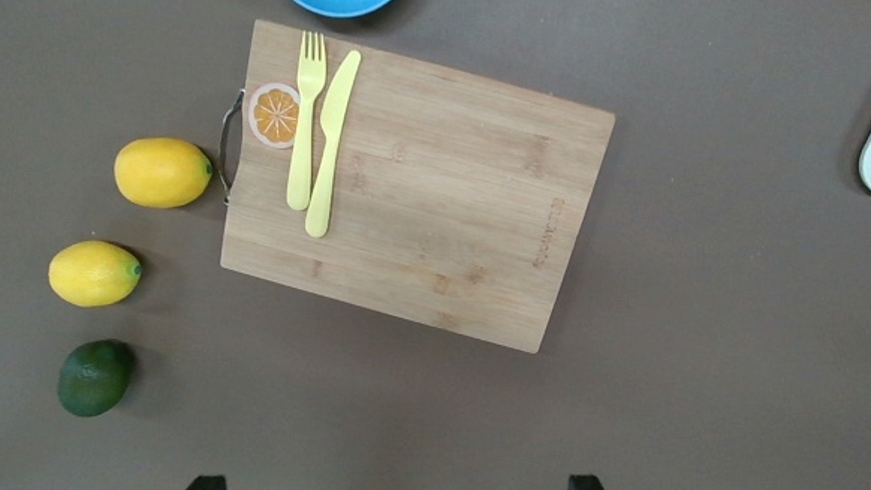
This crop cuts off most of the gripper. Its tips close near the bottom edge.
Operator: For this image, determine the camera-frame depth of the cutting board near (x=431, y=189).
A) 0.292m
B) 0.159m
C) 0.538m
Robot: C
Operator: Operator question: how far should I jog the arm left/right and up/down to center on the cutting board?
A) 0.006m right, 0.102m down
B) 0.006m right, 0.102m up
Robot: B
